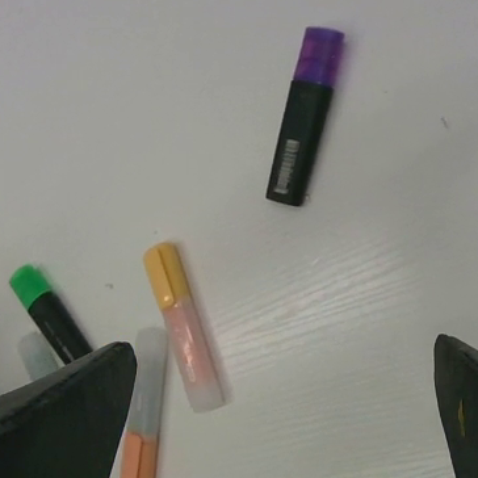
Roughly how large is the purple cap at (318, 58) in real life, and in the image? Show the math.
True span ≈ 3.1 cm
Endpoints: (313, 82), (325, 29)
Span in pixels = √((325 − 313)² + (82 − 29)²) = 54 px
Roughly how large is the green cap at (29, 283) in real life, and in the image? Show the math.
True span ≈ 2.5 cm
Endpoints: (16, 293), (41, 275)
Span in pixels = √((41 − 16)² + (293 − 275)²) = 31 px
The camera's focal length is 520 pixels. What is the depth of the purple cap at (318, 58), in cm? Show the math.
Depth = focal length × true span / span in pixels = 520 × 3.1 / 54 = 29.9 cm
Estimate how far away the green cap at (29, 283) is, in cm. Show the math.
Depth = focal length × true span / span in pixels = 520 × 2.5 / 31 = 41.9 cm
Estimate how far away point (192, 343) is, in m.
0.343
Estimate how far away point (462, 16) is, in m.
0.281
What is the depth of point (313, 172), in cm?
31.8
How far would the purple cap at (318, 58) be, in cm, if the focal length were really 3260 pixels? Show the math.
Depth = focal length × true span / span in pixels = 3260 × 3.1 / 54 = 187.1 cm
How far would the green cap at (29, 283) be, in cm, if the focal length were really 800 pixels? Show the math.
Depth = focal length × true span / span in pixels = 800 × 2.5 / 31 = 64.5 cm
